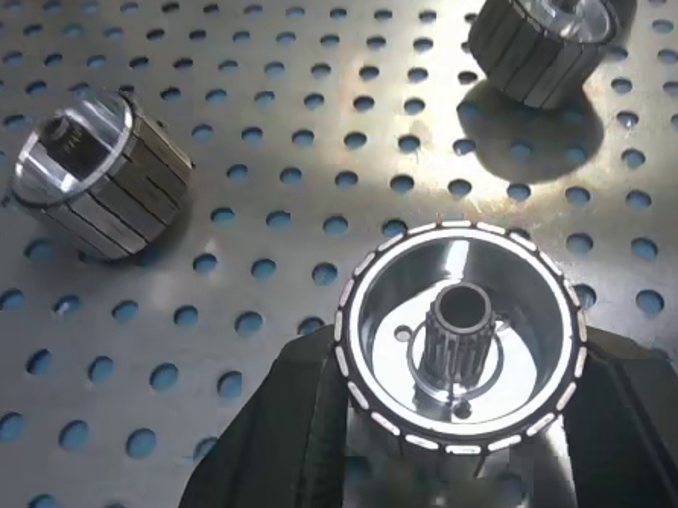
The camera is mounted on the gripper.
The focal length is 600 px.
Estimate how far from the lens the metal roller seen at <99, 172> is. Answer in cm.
12.7
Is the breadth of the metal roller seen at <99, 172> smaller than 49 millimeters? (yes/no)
yes
